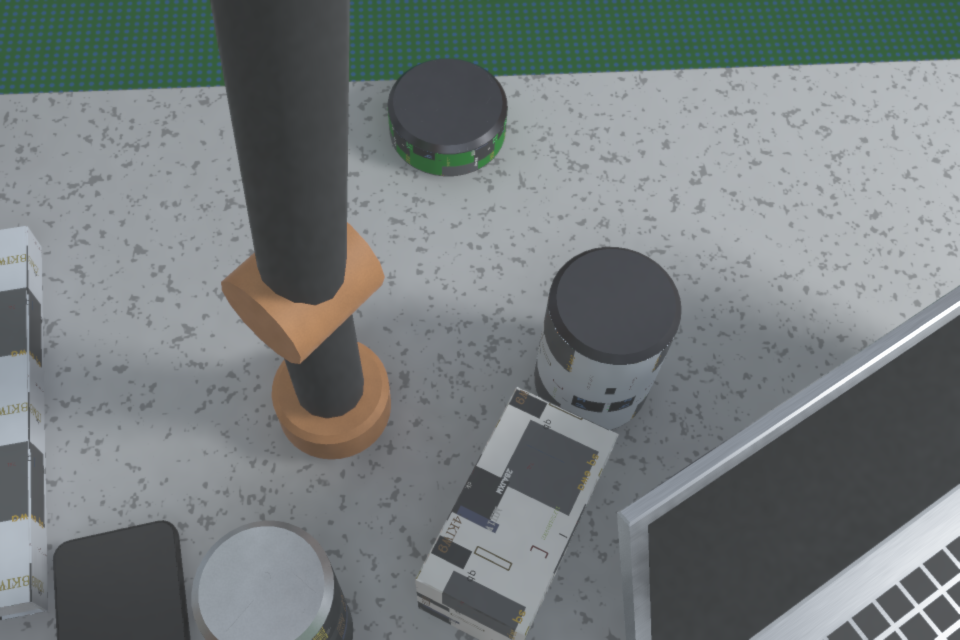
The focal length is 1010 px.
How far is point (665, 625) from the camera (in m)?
0.481
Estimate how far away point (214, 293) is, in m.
0.678
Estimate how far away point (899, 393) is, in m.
0.469
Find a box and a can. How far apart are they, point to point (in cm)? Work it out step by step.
Box: pixel (514, 520), depth ≈ 53.8 cm
Can: pixel (606, 334), depth ≈ 55.0 cm
Offset across the image ≈ 11.1 cm
Depth offset = 55.0 - 53.8 = 1.2 cm
Distance = √(offset across the image² + depth offset²) = √(11.1² + 1.2²) = 11.2 cm
